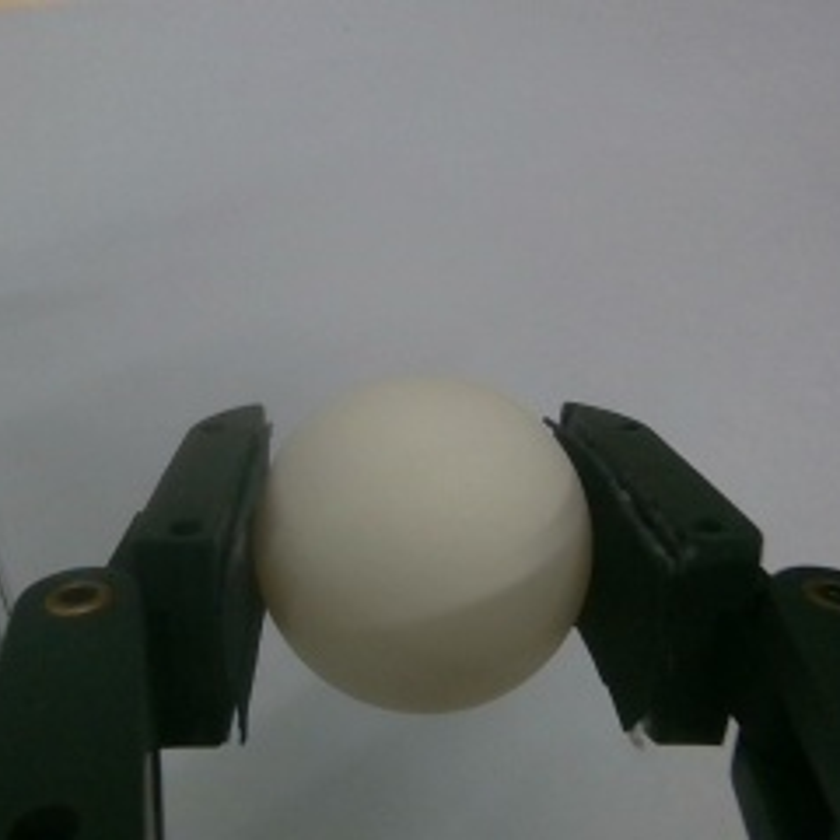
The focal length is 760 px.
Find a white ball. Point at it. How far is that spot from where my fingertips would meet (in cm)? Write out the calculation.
Where the fingertips would meet: at (409, 463), depth ~ 11.2 cm
White ball: at (425, 526), depth ~ 6.7 cm
Ahead = object depth - fingertip depth = 6.7 - 11.2 = -4.5 cm
Right of the fingertips ~ -0.3 cm
Down from the fingertips ~ 0.3 cm
Total distance = sqrt(ahead**2 + right**2 + down**2) = sqrt((-4.5)**2 + (-0.3)**2 + 0.3**2) = 4.5 cm
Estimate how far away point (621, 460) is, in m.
0.074
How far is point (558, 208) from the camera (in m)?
0.272
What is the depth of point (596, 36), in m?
0.332
